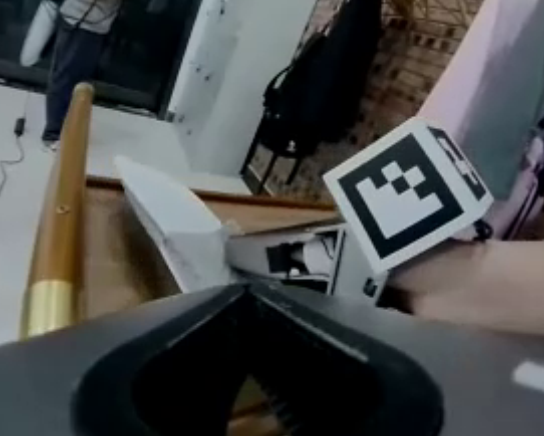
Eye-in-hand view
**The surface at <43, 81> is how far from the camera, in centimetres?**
202.2 cm

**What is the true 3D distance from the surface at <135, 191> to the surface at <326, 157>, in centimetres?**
142.9 cm

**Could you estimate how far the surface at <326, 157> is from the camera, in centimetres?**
161.6 cm

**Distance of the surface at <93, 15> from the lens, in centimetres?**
116.4 cm

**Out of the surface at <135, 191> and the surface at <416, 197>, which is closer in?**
The surface at <416, 197>

